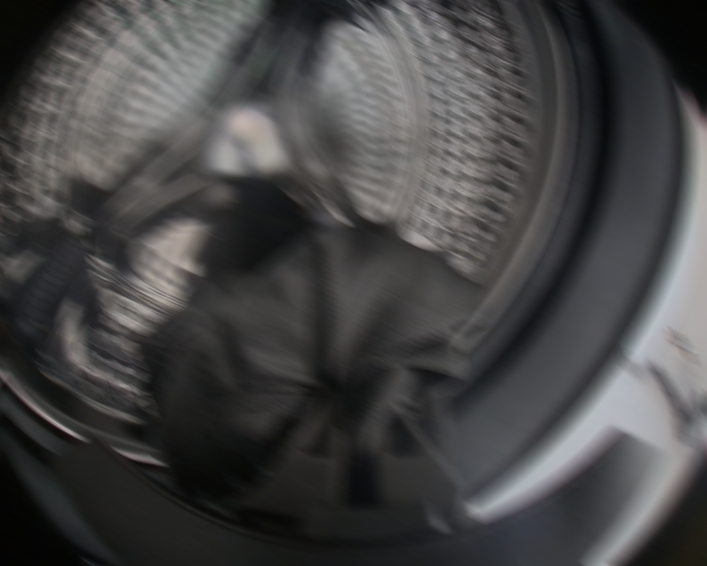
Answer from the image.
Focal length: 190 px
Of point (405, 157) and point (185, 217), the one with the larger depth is point (405, 157).
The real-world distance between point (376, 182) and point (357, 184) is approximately 3 centimeters.
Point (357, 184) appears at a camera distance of 25 centimeters.
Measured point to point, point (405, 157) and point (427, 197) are 7 centimeters apart.
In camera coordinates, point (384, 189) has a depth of 28 centimeters.
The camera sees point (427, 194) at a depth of 25 centimeters.
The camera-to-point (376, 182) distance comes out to 27 centimeters.
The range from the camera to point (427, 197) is 25 centimeters.
